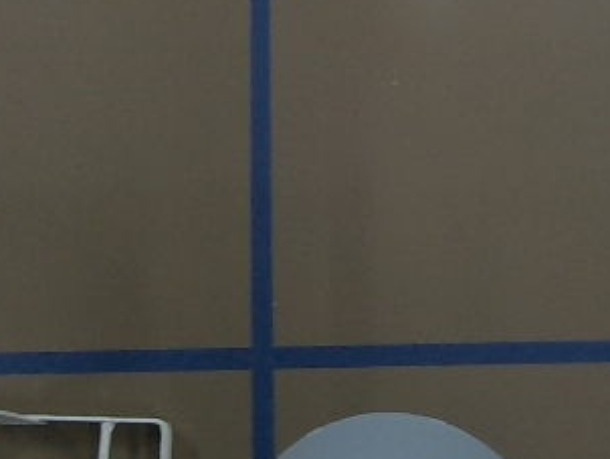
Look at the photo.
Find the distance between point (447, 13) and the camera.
About 484 mm.

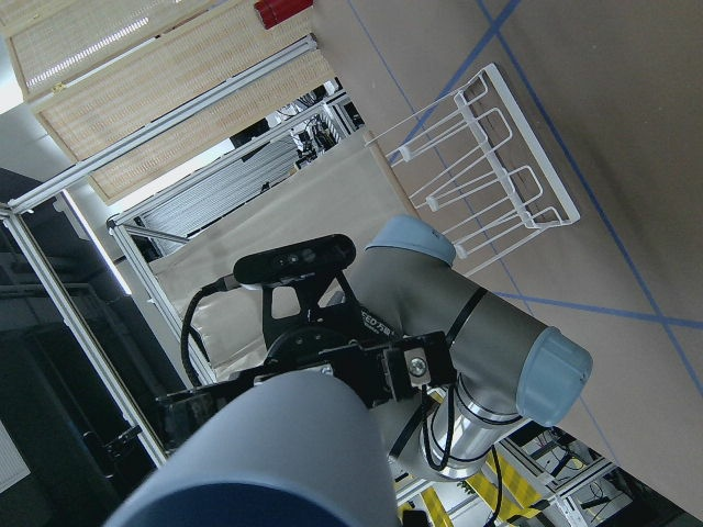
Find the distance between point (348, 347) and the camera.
About 270 mm.

